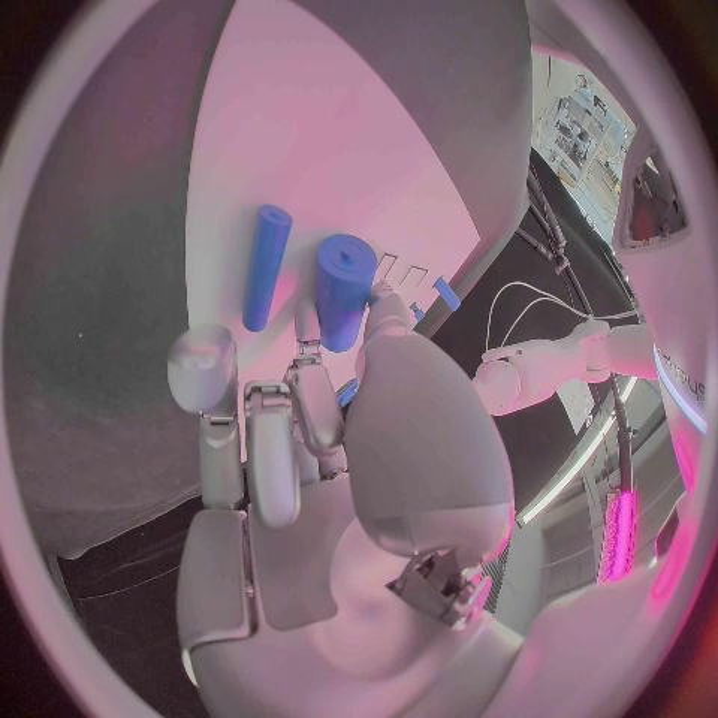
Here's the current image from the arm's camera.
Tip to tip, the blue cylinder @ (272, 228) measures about 5 cm.
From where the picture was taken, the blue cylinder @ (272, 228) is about 7 cm away.
